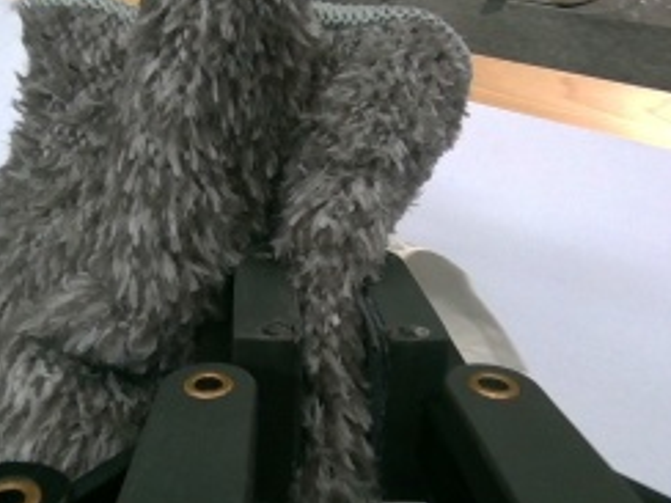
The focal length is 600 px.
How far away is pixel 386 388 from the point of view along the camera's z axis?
7.9 centimetres

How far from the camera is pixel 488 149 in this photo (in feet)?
1.088

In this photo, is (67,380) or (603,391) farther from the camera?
(603,391)

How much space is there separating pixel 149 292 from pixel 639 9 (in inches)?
64.84

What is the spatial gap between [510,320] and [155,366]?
0.678 ft

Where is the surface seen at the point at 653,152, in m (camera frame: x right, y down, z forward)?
(0.159, -0.050, 0.322)

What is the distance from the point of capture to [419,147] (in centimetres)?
10.7

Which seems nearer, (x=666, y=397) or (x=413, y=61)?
(x=413, y=61)

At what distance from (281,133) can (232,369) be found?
49 mm

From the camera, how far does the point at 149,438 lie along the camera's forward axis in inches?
2.38

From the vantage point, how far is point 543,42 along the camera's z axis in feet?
4.646

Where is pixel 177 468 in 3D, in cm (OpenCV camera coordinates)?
(-1.5, 2.1, 5.7)

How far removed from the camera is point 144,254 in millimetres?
90

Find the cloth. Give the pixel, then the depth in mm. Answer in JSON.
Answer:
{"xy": [193, 160], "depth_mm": 92}

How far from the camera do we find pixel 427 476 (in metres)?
0.079

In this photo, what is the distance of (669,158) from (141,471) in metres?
0.328

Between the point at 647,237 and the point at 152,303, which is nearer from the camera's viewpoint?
the point at 152,303

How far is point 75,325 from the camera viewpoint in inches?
3.41
